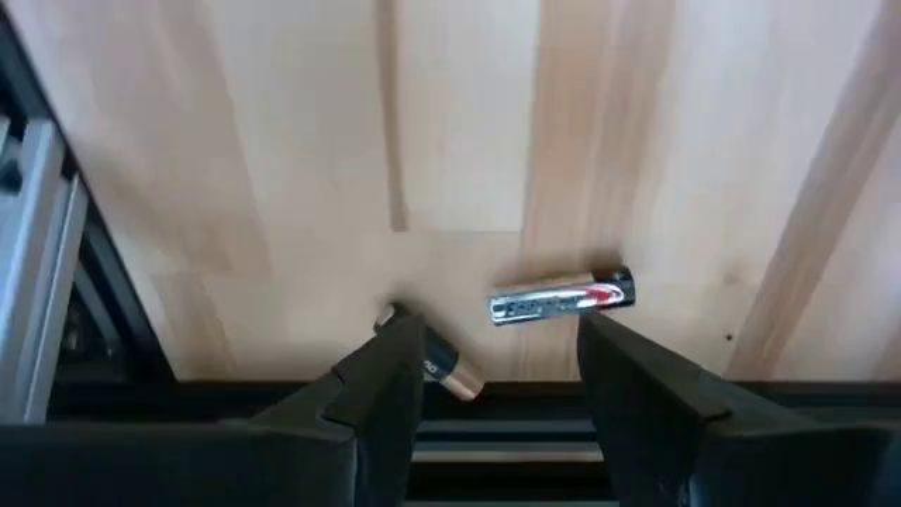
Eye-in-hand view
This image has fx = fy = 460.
Along the direction of approach, how far does the silver Energizer battery lie ahead of the tips? No need to be exact. around 46 mm
How far to the side of the end effector does the silver Energizer battery lie? No need to be exact. right by 33 mm
